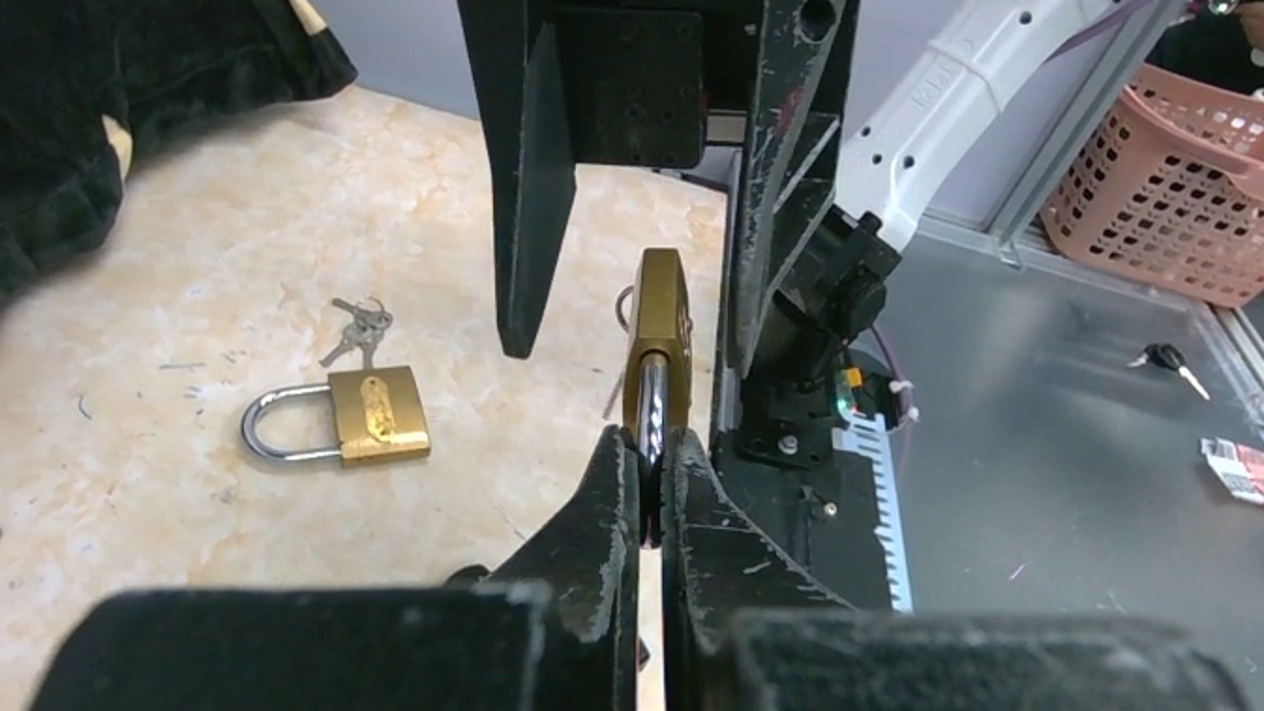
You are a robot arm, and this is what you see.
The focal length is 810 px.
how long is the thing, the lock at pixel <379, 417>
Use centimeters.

10.1 centimeters

